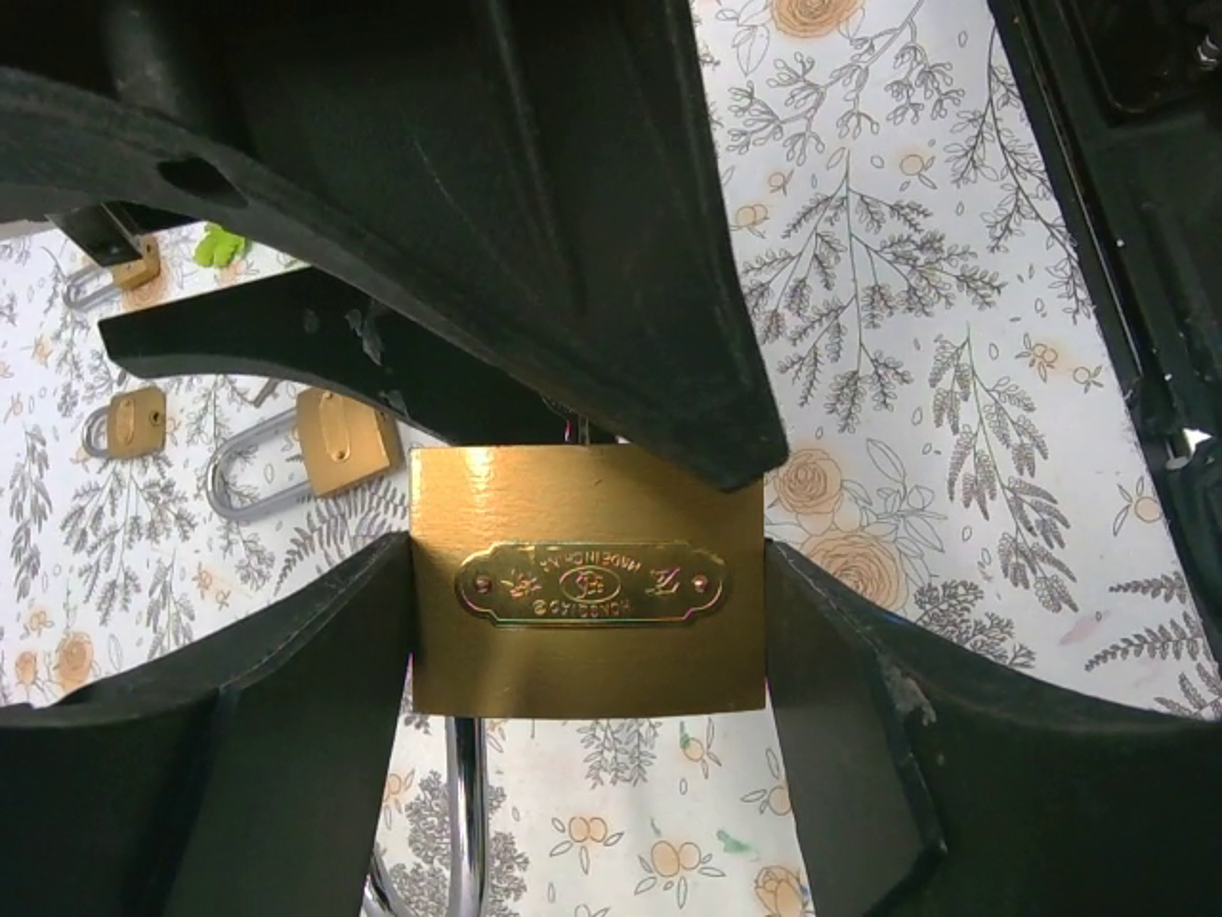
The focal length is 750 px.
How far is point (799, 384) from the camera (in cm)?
30.6
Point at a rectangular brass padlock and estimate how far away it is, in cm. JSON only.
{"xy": [592, 577], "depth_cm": 13.4}
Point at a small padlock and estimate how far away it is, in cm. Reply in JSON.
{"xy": [134, 419], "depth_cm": 41.8}
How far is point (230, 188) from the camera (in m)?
0.085
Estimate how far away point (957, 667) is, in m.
0.084
